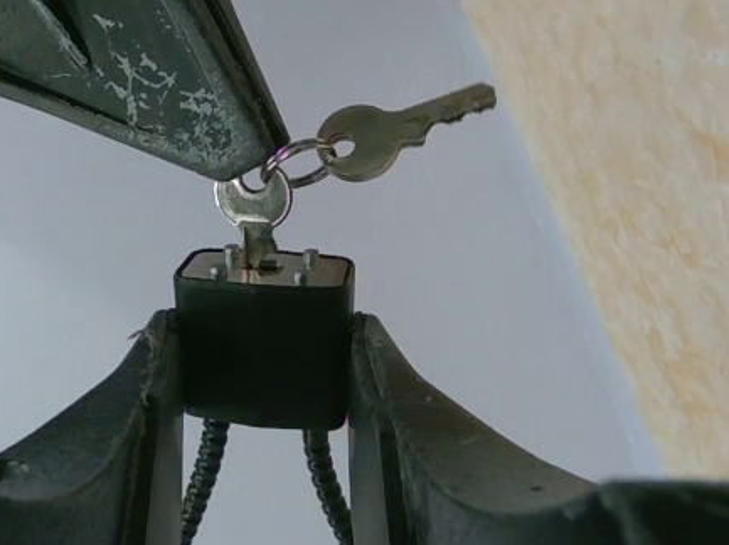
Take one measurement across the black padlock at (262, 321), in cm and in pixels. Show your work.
Physical size ≈ 3.1 cm
Edge pixels: (258, 425), (265, 260)
Size in the image = √((265 − 258)² + (425 − 260)²) = 165 px
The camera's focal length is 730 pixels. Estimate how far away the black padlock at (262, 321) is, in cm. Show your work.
Depth = focal length × physical size ÷ size in the image = 730 × 3.1 ÷ 165 = 13.7 cm
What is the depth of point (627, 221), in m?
0.574
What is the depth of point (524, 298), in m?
0.715
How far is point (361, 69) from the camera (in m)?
0.784
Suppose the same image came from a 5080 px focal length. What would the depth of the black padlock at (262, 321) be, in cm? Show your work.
Depth = focal length × physical size ÷ size in the image = 5080 × 3.1 ÷ 165 = 95.4 cm
